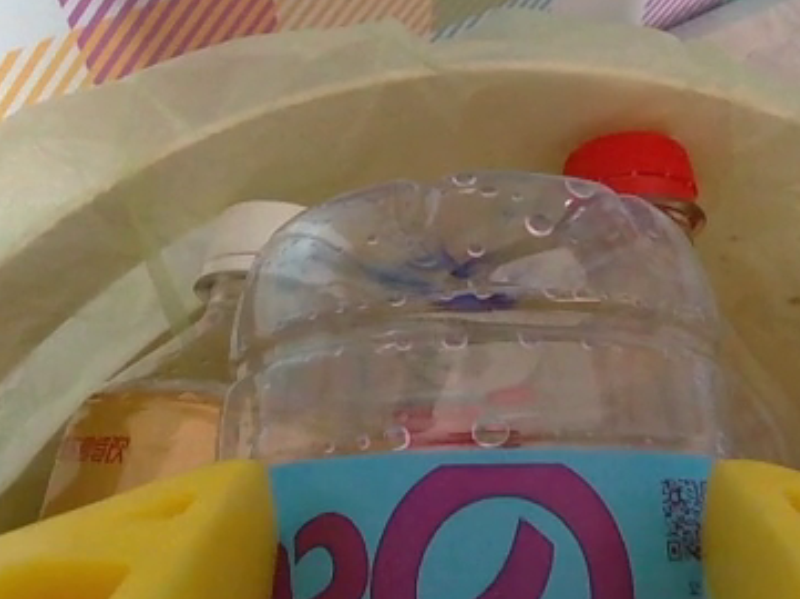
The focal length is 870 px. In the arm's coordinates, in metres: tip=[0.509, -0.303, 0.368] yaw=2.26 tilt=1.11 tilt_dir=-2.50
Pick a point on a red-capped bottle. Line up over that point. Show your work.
Red-capped bottle: at (632, 169)
Where the gripper would land: (489, 507)
Offset right in the picture: about 0.037 m
Offset up in the picture: about 0.085 m
Picture right, in the arm's axes = (cos(yaw), sin(yaw)) = (cos(2.26), sin(2.26)) = (-0.636, 0.772)
Picture up, in the arm's axes = (-sin(yaw), cos(yaw)) = (-0.772, -0.636)
Move = offset right * picture right + offset up * picture up = 0.037 * (-0.636, 0.772) + 0.085 * (-0.772, -0.636) = (-0.089, -0.025) m
Target = tip + move = (0.509, -0.303) + (-0.089, -0.025) = (0.420, -0.328) m
Distance to move = sqrt((-0.089)^2 + (-0.025)^2) = 0.092 m
Lined up before moving (within 0.02 m)? 0.092 >= 0.02, so no
